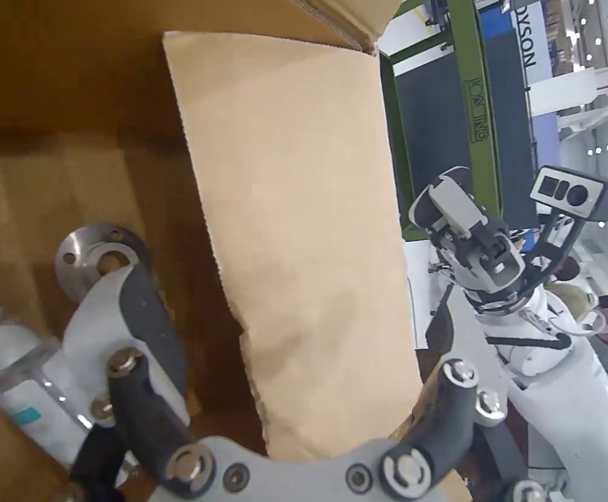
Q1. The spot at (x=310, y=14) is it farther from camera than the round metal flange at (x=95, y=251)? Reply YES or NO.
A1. NO

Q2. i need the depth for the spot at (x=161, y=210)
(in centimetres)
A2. 22 cm

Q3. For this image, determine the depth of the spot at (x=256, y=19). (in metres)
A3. 0.12 m

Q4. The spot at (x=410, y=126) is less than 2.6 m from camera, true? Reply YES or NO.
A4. YES

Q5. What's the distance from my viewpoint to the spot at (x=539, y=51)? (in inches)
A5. 156 in

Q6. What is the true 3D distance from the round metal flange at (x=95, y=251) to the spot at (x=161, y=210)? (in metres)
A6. 0.06 m

